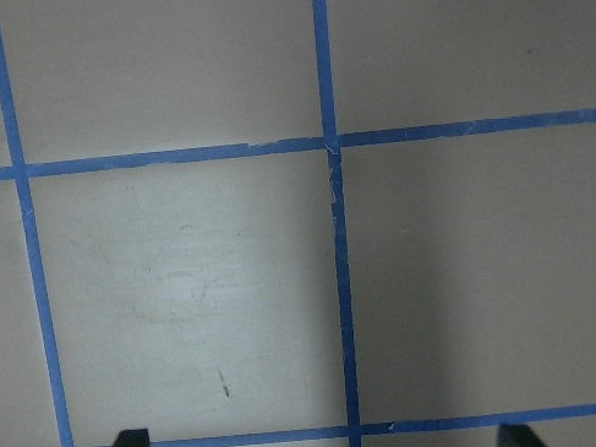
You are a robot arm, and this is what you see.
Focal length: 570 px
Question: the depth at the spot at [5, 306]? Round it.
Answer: 44 cm

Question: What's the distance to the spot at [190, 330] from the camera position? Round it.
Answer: 45 cm

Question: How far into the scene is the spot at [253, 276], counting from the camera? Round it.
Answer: 44 cm

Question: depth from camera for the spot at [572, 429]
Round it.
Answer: 47 cm

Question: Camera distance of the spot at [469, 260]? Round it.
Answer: 45 cm

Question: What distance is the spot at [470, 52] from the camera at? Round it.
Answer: 42 cm

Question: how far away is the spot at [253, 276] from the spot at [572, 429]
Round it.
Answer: 29 cm

